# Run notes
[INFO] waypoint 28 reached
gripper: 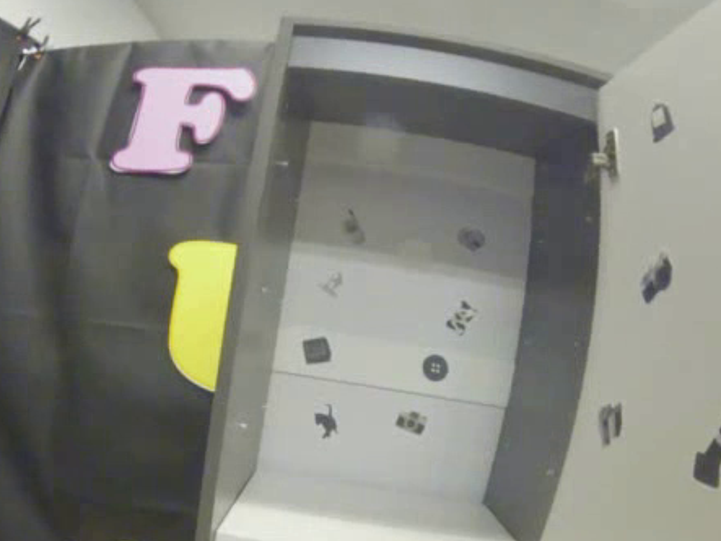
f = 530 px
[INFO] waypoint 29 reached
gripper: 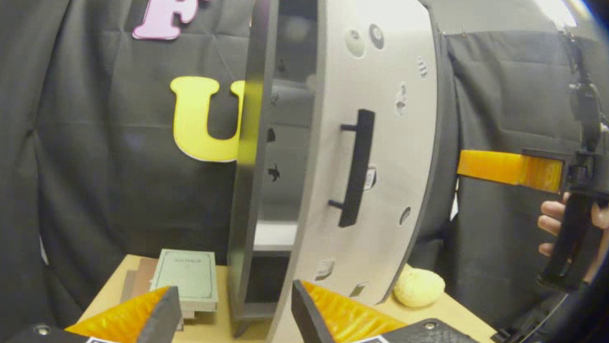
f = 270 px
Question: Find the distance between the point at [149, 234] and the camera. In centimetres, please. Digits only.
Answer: 87.6

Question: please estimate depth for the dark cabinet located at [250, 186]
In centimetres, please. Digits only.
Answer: 48.1

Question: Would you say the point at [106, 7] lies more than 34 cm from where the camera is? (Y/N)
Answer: Y

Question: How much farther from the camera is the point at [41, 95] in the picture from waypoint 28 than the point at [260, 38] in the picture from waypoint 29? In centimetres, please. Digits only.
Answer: 66.1

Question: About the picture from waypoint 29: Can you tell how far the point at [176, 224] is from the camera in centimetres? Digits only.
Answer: 90.6

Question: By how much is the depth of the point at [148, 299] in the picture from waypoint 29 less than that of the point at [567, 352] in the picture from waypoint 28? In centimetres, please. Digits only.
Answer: 51.9

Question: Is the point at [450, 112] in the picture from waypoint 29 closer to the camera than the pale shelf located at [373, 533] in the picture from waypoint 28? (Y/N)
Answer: N

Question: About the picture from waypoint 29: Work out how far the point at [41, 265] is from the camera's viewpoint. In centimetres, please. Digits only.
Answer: 56.1

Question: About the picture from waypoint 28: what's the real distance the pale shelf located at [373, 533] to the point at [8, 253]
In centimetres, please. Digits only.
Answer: 104.0

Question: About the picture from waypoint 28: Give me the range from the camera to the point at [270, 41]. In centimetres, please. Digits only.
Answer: 125.8

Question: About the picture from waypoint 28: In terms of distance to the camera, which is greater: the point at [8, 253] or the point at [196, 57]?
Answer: point at [196, 57]

